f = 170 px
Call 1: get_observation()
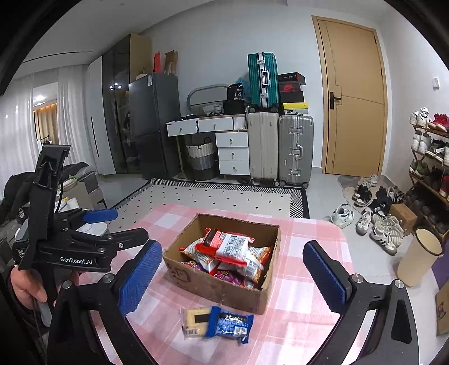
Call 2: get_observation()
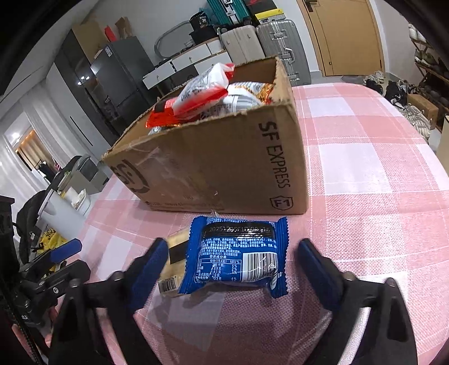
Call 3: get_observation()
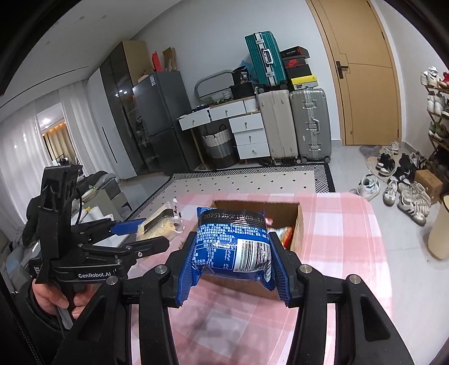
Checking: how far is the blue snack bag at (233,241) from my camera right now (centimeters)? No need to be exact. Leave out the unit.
10
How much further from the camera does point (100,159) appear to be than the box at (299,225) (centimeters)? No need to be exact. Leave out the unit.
220
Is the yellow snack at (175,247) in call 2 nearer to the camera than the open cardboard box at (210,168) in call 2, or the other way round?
open cardboard box
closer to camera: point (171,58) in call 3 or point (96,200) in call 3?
point (96,200) in call 3
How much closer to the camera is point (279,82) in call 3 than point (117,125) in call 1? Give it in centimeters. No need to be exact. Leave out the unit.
68
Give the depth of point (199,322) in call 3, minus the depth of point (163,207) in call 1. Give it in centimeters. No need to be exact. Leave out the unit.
-40
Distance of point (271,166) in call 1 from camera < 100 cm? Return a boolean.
false
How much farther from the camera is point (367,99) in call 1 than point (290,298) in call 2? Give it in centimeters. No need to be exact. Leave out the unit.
134
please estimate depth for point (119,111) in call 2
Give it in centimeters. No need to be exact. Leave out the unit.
166
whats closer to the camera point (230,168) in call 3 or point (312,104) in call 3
point (312,104) in call 3
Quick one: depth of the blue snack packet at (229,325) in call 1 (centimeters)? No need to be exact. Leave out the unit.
22
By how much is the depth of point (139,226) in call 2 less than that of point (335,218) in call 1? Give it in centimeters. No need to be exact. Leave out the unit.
84
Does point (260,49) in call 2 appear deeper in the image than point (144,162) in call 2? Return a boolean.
true
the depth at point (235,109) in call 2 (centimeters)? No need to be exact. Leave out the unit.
12
